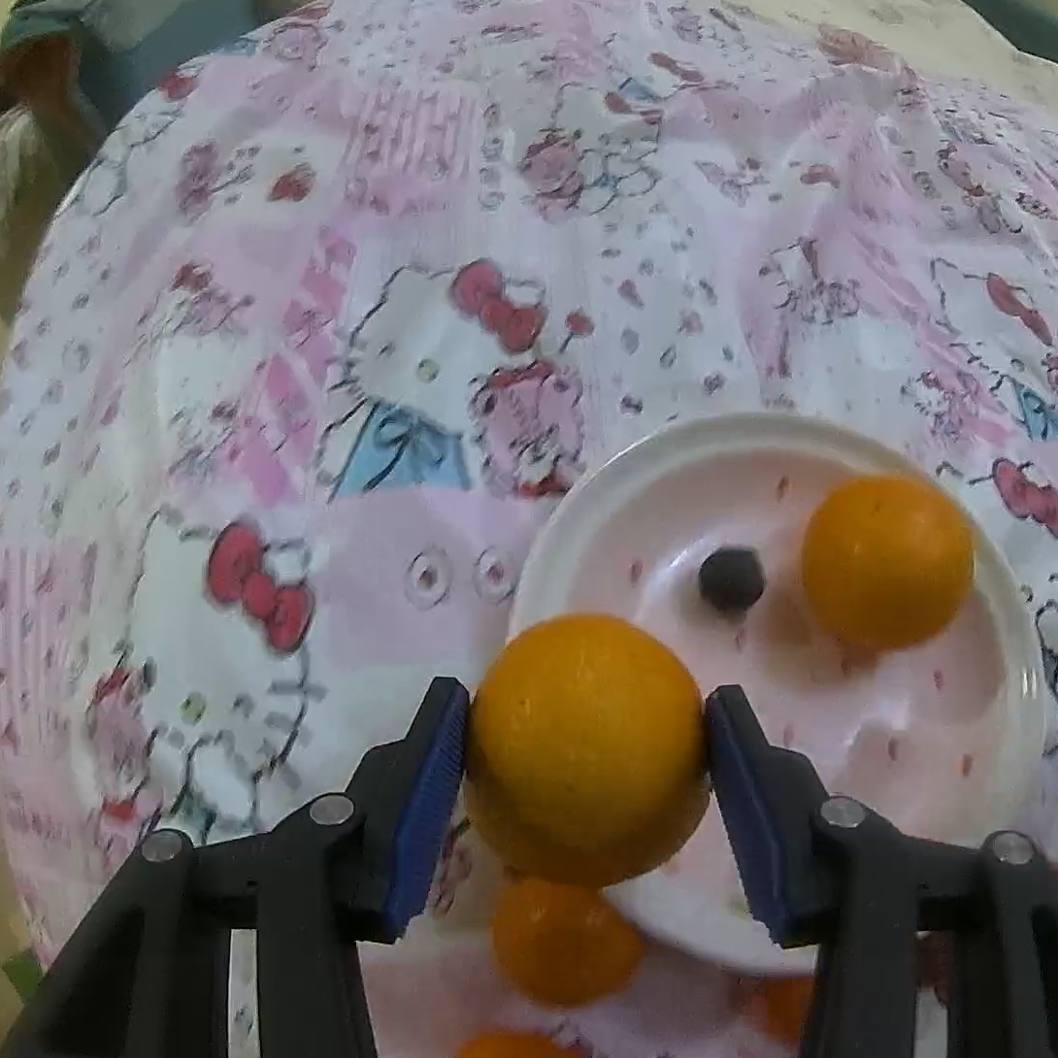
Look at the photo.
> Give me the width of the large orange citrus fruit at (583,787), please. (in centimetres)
4.5 cm
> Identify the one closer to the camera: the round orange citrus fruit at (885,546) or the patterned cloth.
the round orange citrus fruit
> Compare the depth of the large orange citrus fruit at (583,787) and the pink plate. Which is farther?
the pink plate
